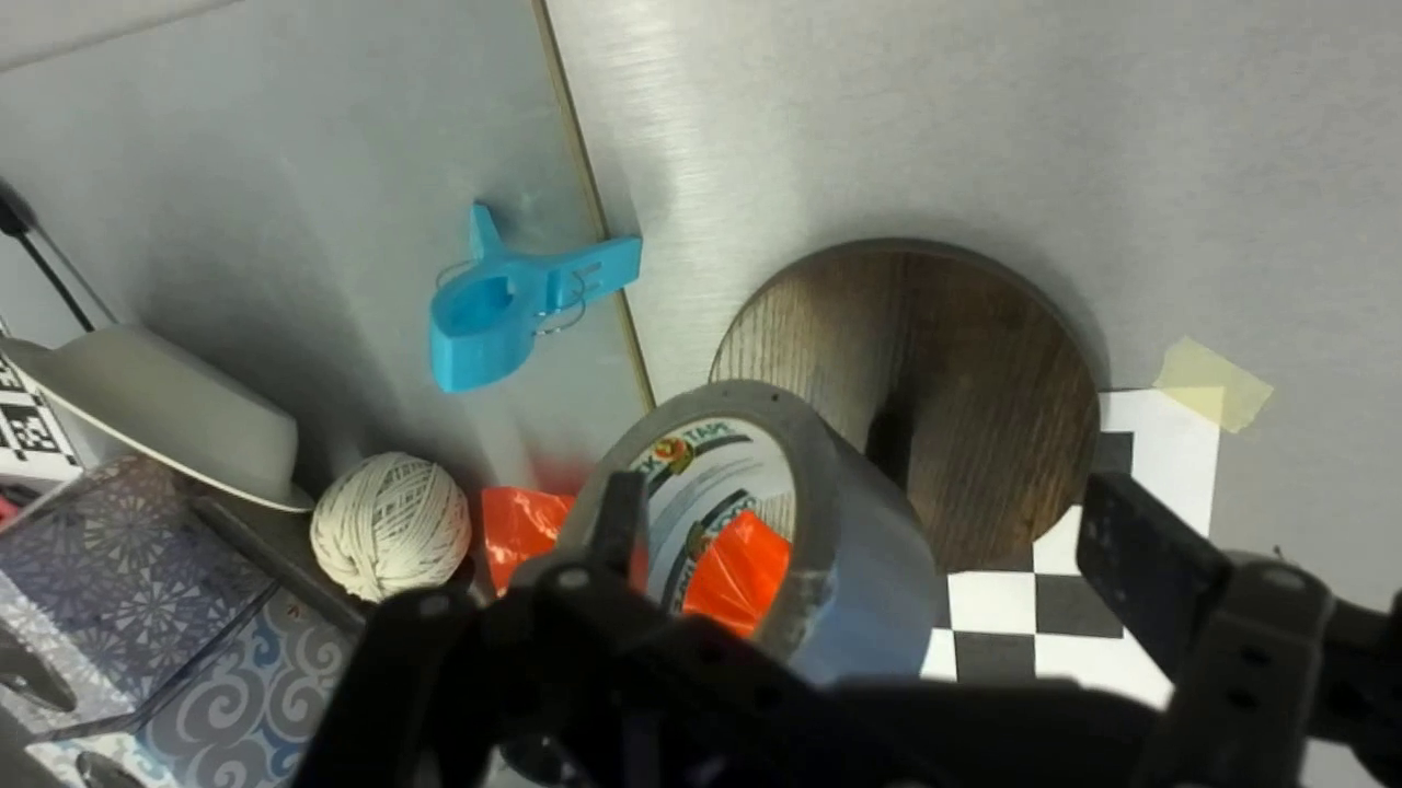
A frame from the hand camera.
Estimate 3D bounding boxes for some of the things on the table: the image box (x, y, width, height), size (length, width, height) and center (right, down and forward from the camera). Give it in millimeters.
1. blue plastic clip: [429, 204, 212, 189]; [68, 24, 115]; [-72, -44, 314] mm

